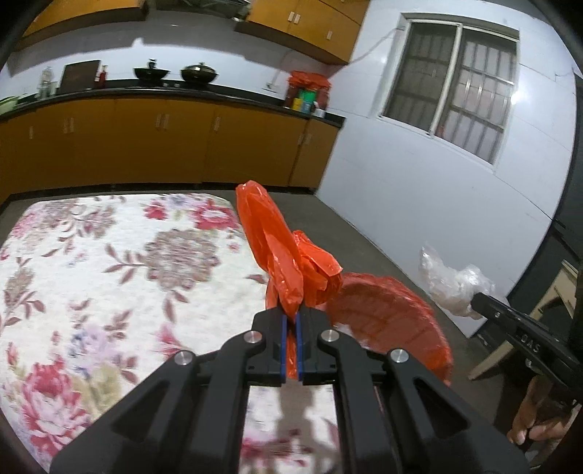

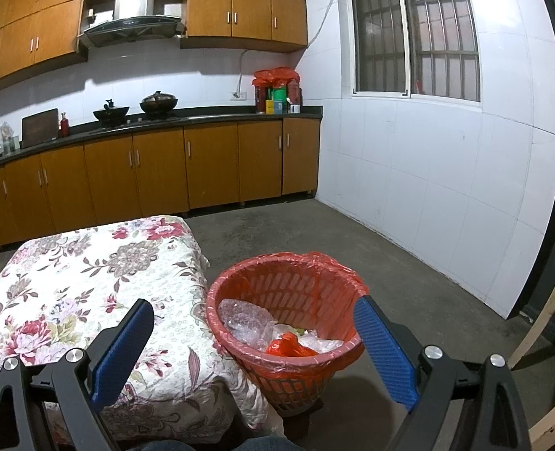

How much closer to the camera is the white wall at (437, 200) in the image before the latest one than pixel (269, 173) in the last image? 873 millimeters
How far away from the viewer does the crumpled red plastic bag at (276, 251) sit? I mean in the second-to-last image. approximately 108 millimeters
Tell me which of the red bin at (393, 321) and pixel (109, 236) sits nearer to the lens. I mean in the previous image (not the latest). pixel (109, 236)
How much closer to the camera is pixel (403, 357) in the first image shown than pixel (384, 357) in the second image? 25 millimeters
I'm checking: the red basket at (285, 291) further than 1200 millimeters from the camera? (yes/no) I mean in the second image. no
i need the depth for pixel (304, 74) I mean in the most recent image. approximately 2188 millimeters
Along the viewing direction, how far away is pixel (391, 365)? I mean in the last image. approximately 81 millimeters
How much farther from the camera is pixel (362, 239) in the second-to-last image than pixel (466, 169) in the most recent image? 663 millimeters
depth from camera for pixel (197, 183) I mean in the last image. approximately 1877 millimeters
